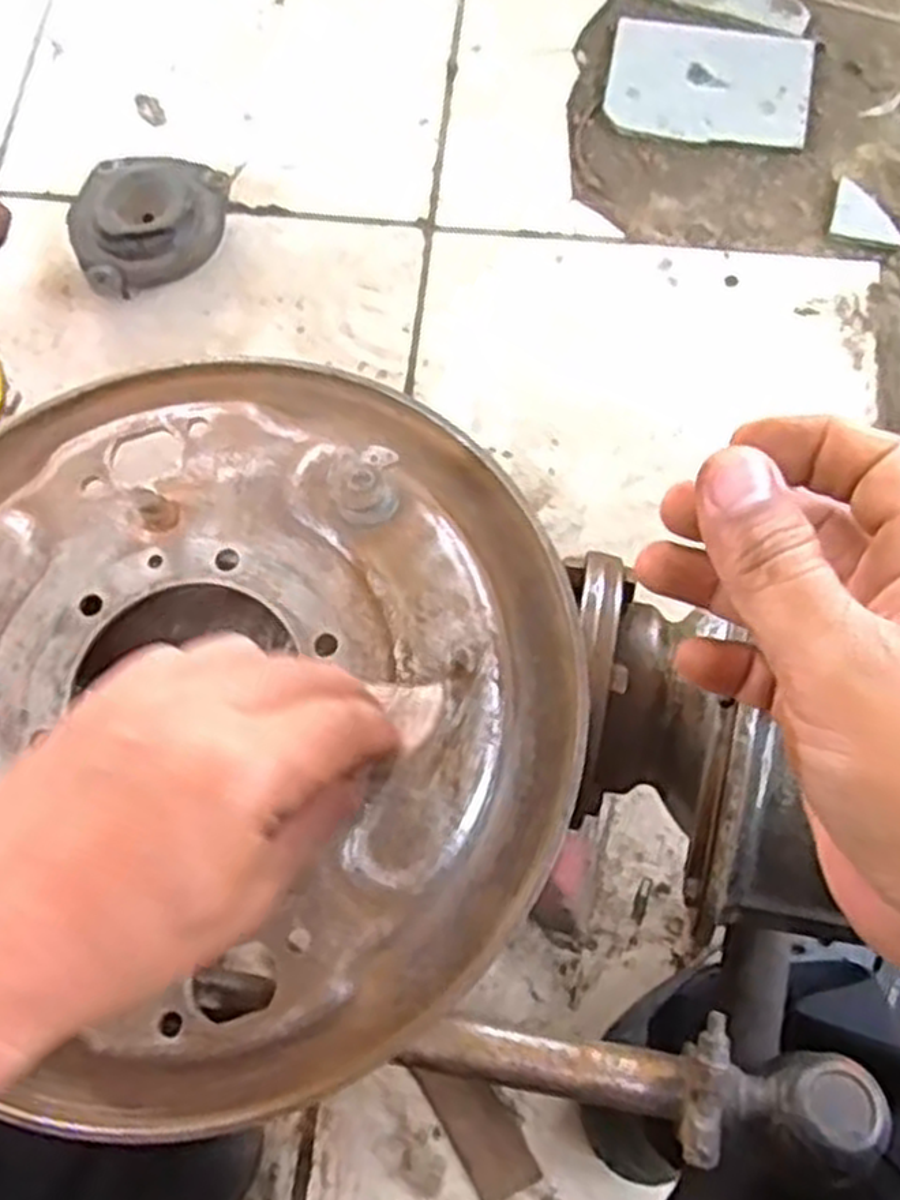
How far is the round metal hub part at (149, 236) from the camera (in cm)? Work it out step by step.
Endpoints: (67, 224), (225, 224)
Physical span ≈ 13.9 cm
Span in the image = 225 − 67 = 158 px
Focal length ≈ 1000 px
Distance = focal length × physical span ÷ span in the image = 1000 × 13.9 ÷ 158 = 88.0 cm
